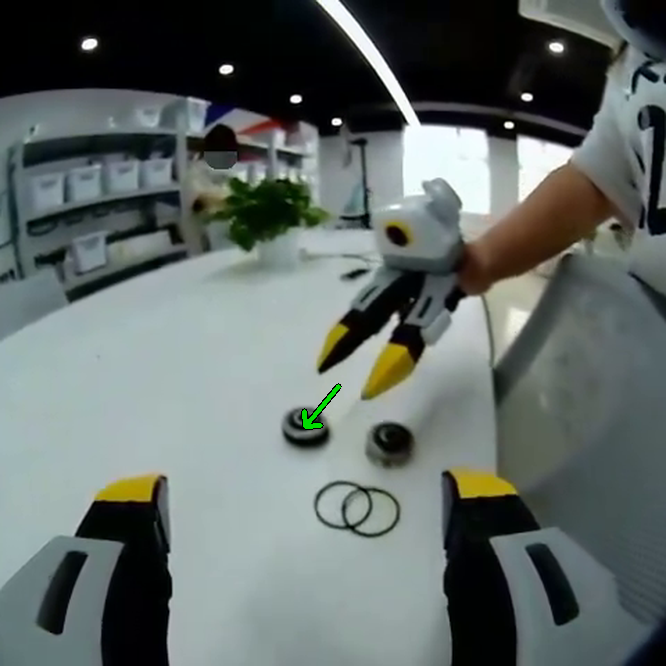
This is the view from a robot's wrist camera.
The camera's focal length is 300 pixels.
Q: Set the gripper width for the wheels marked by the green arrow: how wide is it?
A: 0.041 metres
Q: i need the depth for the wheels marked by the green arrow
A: 0.255 metres
